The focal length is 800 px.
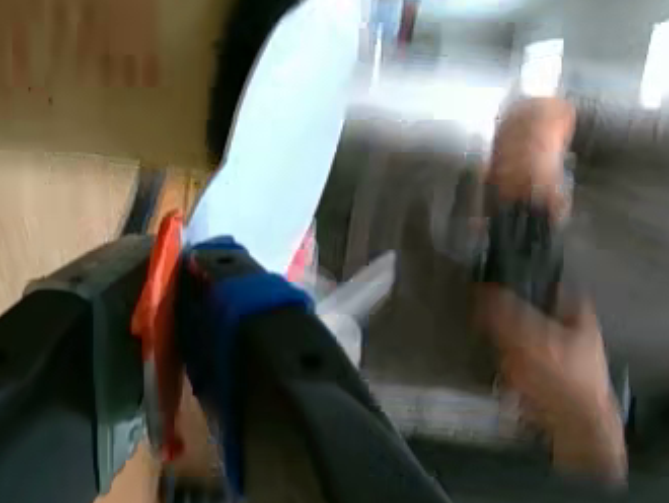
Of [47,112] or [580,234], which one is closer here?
[47,112]

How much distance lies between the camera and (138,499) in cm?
58.6

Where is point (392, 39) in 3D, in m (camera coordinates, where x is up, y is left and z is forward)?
(0.650, -0.173, 2.459)

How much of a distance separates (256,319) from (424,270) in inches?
36.49

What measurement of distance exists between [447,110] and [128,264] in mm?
2440

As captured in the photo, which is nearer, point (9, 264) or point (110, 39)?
point (110, 39)

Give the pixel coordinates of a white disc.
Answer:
[280,120]

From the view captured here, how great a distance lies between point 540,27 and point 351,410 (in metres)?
2.566

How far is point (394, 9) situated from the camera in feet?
7.949

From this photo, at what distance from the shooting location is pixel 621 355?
97.7cm

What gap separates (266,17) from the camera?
12.6 centimetres

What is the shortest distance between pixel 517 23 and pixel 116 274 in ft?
8.330

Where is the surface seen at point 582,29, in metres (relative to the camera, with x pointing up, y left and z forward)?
(0.669, -0.741, 2.459)

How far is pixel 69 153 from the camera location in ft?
0.488

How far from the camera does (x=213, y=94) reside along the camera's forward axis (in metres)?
0.136

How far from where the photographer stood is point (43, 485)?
0.079m

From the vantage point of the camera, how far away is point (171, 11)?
12.6 cm
